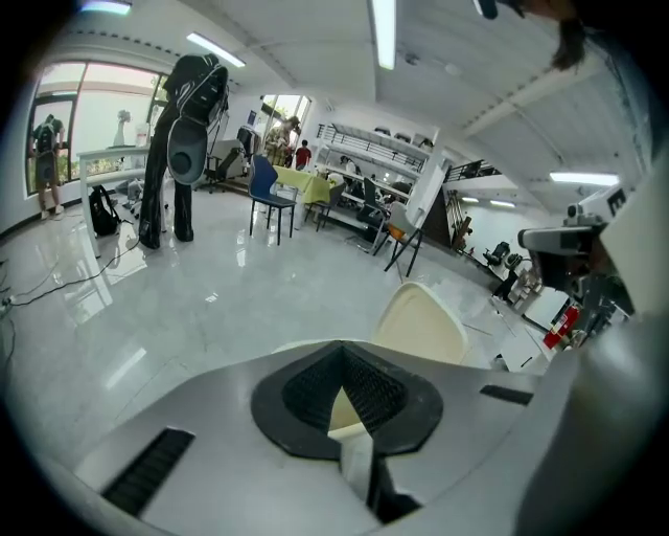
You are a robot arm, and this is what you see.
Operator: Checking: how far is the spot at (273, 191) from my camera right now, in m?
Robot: approximately 1.968 m
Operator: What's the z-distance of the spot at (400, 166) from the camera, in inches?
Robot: approximately 93.4 in
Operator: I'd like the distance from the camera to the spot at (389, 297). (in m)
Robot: approximately 1.426 m
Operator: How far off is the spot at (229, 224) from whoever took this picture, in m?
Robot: approximately 1.626 m
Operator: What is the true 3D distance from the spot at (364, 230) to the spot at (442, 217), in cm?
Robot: approximately 476.5 cm
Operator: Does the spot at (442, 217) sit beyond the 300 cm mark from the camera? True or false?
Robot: true
